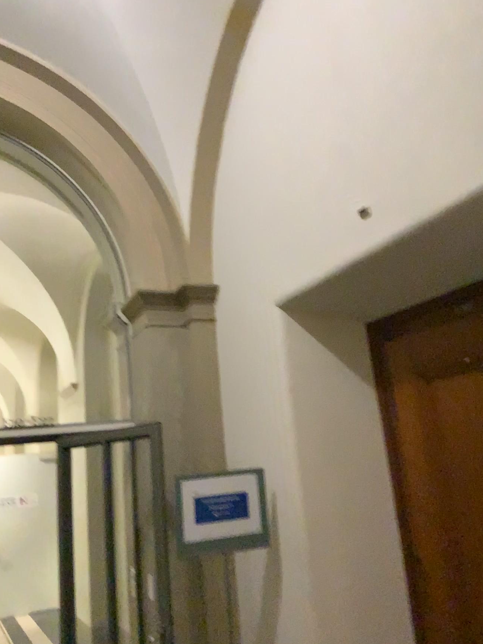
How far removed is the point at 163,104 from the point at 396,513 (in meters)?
2.83

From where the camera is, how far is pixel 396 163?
2490mm

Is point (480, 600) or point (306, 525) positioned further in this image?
point (306, 525)

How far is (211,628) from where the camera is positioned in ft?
11.6

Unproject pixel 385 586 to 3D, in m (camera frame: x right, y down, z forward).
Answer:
(0.73, 1.33, 3.03)

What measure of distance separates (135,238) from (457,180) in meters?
2.48

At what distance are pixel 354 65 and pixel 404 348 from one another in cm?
144

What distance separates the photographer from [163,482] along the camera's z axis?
3.95 meters

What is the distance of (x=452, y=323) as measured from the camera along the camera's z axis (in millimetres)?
2879

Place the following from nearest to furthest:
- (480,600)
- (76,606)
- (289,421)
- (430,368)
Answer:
(480,600), (430,368), (289,421), (76,606)

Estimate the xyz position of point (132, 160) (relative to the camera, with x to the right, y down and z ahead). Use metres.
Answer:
(-0.77, -1.14, 4.20)

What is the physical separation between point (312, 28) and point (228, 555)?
2.94 meters

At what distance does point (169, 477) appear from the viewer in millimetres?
3923

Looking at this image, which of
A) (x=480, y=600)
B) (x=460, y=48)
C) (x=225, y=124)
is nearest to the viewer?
(x=460, y=48)

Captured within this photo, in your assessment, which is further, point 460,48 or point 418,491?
point 418,491

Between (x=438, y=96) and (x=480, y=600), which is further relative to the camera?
(x=480, y=600)

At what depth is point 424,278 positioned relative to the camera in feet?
8.92

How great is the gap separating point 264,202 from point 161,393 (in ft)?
4.79

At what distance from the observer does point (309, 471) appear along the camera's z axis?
3104 mm

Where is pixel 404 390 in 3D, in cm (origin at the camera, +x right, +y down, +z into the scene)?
(87, 36, 317)

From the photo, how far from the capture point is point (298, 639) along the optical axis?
302 centimetres

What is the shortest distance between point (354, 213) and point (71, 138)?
228 centimetres

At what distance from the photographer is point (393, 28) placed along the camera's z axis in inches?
99.4
